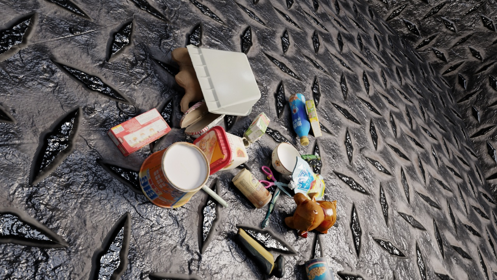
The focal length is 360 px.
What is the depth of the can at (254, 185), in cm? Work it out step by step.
Edge pixels: (237, 173), (267, 204)
True span ≈ 12.4 cm
Apparent span = sqrt((267 - 237)^2 + (204 - 173)^2) = 43 px
Depth = focal length * true span / apparent span = 360 * 12.4 / 43 = 103.8 cm
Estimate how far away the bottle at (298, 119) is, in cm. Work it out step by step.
Edge pixels: (295, 93), (305, 146)
True span ≈ 20.4 cm
Apparent span = sqrt((305 - 295)^2 + (146 - 93)^2) = 54 px
Depth = focal length * true span / apparent span = 360 * 20.4 / 54 = 136.0 cm
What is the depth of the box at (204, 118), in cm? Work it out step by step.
Edge pixels: (205, 103), (181, 127)
True span ≈ 10.2 cm
Apparent span = sqrt((205 - 181)^2 + (127 - 103)^2) = 34 px
Depth = focal length * true span / apparent span = 360 * 10.2 / 34 = 108.0 cm
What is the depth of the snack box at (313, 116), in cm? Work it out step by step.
Edge pixels: (308, 100), (318, 137)
True span ≈ 14.9 cm
Apparent span = sqrt((318 - 308)^2 + (137 - 100)^2) = 38 px
Depth = focal length * true span / apparent span = 360 * 14.9 / 38 = 141.2 cm
